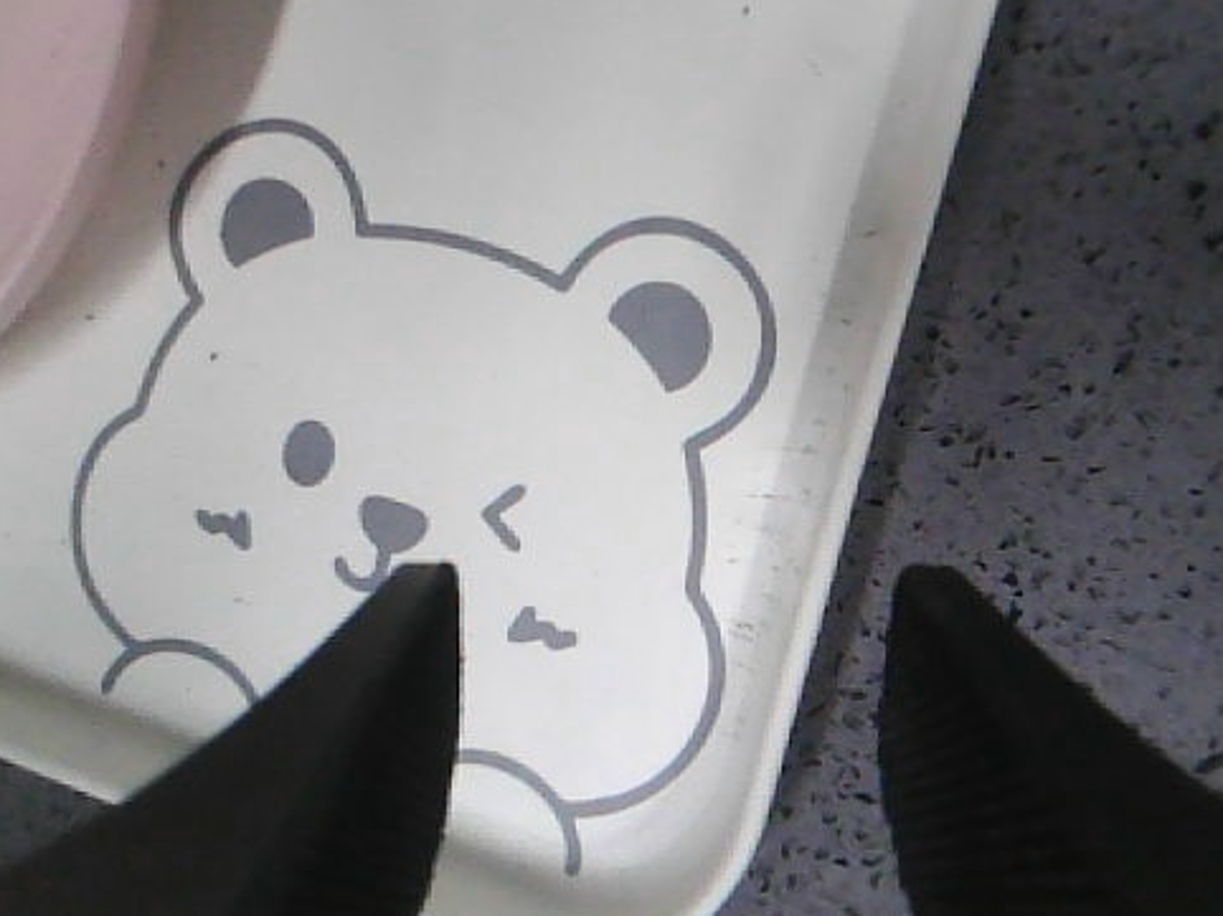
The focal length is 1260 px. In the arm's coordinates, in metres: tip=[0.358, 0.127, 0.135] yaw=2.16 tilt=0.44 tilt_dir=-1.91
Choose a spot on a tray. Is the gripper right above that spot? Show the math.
Tray: pixel (496, 255)
Where the gripper would land: (794, 533)
Offset right in the picture ≈ -0.048 m
Offset up in the picture ≈ 0.041 m
Picture right, in the arm's axes = (cos(yaw), sin(yaw)) = (cos(2.16), sin(2.16)) = (-0.556, 0.831)
Picture up, in the arm's axes = (-sin(yaw), cos(yaw)) = (-0.831, -0.556)
Move = offset right × picture right + offset up × picture up = -0.048 × (-0.556, 0.831) + 0.041 × (-0.831, -0.556) = (-0.007, -0.063) m
New position = tip + move = (0.358, 0.127) + (-0.007, -0.063) = (0.351, 0.064) m
Length of the move = √((-0.007)² + (-0.063)²) = 0.063 m
Lined up (within 0.02 m)? 0.063 ≥ 0.02, so no
